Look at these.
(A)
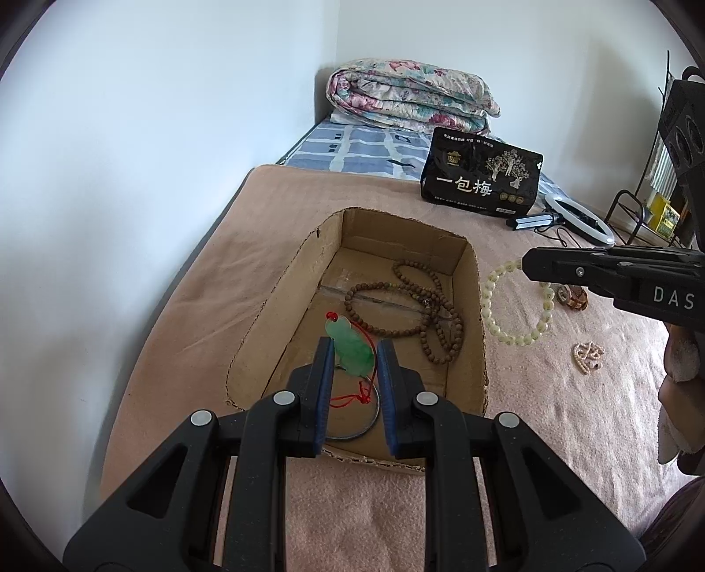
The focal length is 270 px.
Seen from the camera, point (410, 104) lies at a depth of 941 mm.
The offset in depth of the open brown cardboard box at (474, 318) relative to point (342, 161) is -429 mm.
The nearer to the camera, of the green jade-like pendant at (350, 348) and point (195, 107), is the green jade-like pendant at (350, 348).
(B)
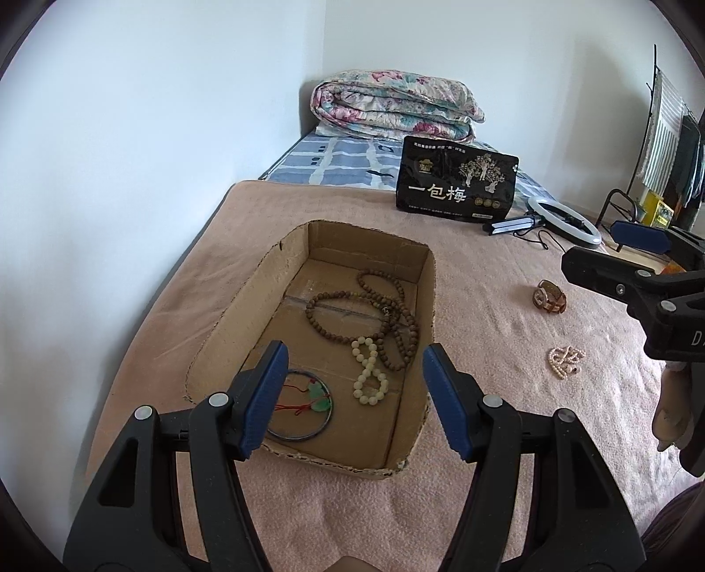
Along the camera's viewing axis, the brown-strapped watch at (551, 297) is 352 mm out.
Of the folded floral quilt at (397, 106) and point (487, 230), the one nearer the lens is point (487, 230).
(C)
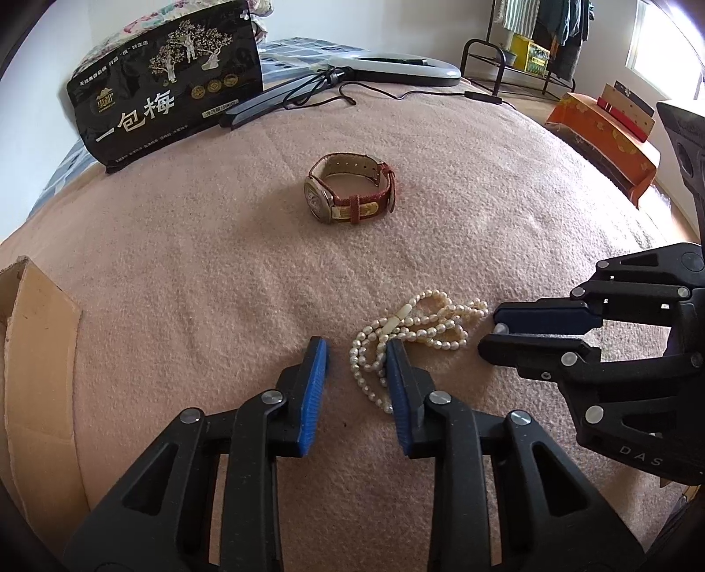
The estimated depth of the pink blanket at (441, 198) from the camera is 177 mm.
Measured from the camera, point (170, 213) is 171 mm away.
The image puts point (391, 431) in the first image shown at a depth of 71 mm.
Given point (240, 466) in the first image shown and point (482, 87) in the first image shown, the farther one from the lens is point (482, 87) in the first image shown.
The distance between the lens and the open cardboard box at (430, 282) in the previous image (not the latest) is 281 mm.
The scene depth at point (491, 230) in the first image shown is 449 mm.
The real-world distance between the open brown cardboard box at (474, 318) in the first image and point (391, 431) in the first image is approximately 188 mm.
